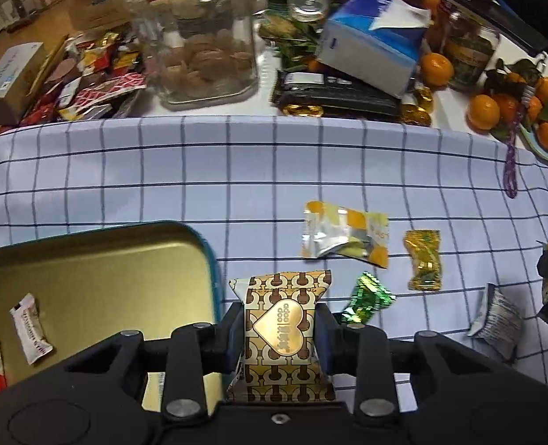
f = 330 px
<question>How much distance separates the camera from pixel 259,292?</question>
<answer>14.8 cm.</answer>
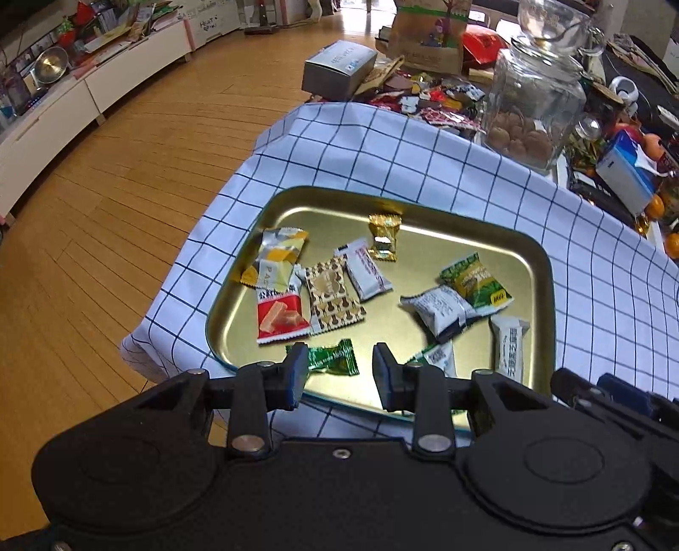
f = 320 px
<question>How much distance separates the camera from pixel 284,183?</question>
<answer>37.3 cm.</answer>
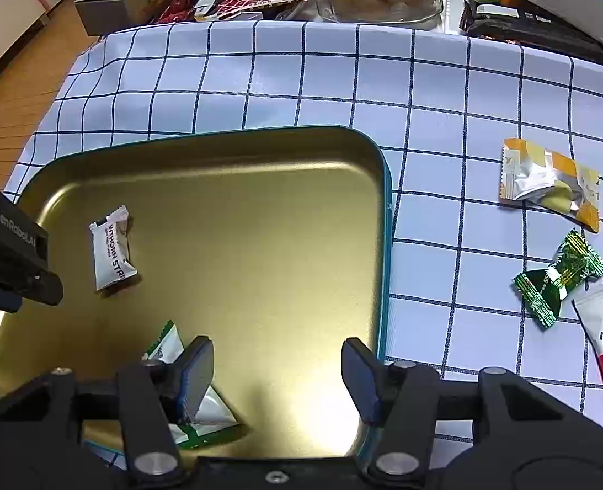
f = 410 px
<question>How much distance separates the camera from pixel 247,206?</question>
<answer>27.3 cm.</answer>
